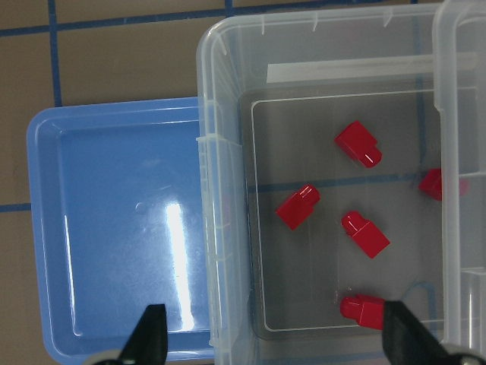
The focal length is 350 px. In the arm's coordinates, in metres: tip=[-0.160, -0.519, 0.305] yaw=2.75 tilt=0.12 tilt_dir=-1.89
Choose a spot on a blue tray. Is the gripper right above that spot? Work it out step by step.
Blue tray: at (114, 167)
Spot straight below the gripper: (259, 228)
Offset right in the image ≈ -0.191 m
Offset up in the image ≈ 0.086 m
Image right, in the arm's axes = (cos(yaw), sin(yaw)) = (cos(2.75), sin(2.75)) = (-0.924, 0.382)
Image up, in the arm's axes = (-sin(yaw), cos(yaw)) = (-0.382, -0.924)
Move = offset right × image right + offset up × image up = -0.191 × (-0.924, 0.382) + 0.086 × (-0.382, -0.924) = (0.144, -0.152) m
New position = tip + move = (-0.160, -0.519) + (0.144, -0.152) = (-0.016, -0.671) m
Length of the move = √(0.144² + (-0.152)²) = 0.209 m
Lined up (within 0.02 m)? 0.209 ≥ 0.02, so no
